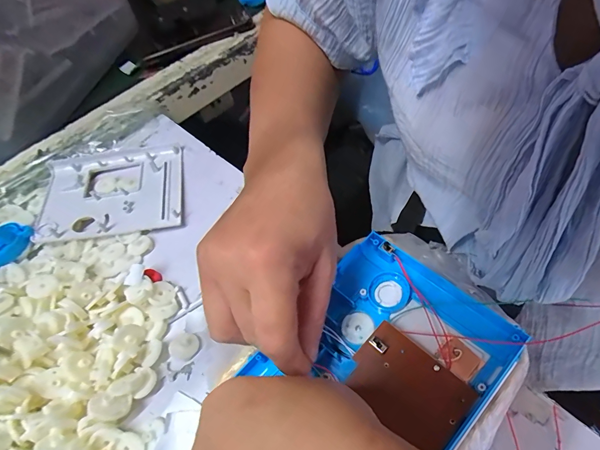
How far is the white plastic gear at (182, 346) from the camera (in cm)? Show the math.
Edges: (168, 346), (200, 346)
Real span: about 2.7 cm
Apparent span = 200 - 168 = 32 px
Focal length: about 340 px
Distance = focal length * real span / apparent span = 340 * 2.7 / 32 = 28.7 cm
